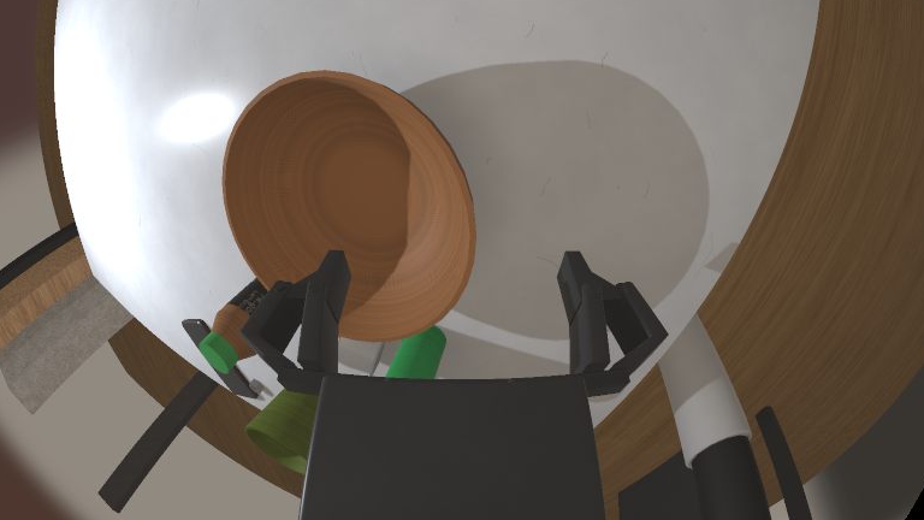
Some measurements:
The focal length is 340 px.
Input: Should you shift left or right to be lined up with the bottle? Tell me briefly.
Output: Going by the photo, left.
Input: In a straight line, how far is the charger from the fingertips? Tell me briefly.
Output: 15.7 cm, roughly.
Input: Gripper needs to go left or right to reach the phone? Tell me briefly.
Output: Easy: left.
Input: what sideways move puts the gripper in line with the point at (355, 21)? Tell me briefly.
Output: 5.8 cm to the left or so.
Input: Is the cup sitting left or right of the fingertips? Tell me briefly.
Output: Going by the photo, left.
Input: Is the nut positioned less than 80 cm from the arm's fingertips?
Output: yes
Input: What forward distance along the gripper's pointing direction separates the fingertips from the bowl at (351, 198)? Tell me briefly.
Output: 7.9 cm in the pointing direction.
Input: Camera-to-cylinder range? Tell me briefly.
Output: That's 21.8 cm.
